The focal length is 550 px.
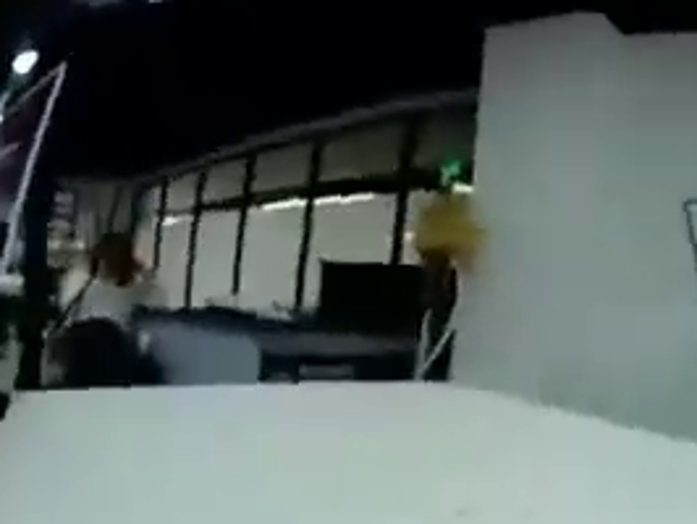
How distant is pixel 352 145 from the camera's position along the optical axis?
4517mm

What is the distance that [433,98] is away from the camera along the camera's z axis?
386.2cm

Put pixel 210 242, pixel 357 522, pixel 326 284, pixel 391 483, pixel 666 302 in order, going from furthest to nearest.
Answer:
pixel 210 242 → pixel 326 284 → pixel 666 302 → pixel 391 483 → pixel 357 522

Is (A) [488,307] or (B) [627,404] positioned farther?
(A) [488,307]

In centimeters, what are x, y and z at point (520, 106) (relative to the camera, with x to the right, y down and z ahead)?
(92.1, -89.9, 288.5)

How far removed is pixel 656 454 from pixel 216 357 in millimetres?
2014

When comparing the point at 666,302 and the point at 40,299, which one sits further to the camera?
the point at 666,302

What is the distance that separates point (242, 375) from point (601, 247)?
1774 mm

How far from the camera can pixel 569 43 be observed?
9.034 feet

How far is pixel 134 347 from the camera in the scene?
100.87 inches

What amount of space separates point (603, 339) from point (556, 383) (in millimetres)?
324

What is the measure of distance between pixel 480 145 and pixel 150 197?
3.760 metres

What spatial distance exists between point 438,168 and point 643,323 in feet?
6.633

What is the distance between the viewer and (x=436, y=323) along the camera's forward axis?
2767 millimetres

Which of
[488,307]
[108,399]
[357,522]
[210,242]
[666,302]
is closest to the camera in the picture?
[357,522]

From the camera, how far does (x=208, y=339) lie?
239.9 centimetres

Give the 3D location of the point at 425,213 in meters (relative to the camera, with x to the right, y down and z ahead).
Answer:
(0.380, -0.249, 2.746)

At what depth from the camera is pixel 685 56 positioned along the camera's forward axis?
2341mm

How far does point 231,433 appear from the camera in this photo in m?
0.496

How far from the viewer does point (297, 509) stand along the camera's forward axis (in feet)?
1.059

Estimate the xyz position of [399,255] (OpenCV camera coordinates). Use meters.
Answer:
(0.374, -0.053, 4.088)

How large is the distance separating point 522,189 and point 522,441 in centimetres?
237.1

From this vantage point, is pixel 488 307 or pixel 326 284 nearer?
pixel 488 307
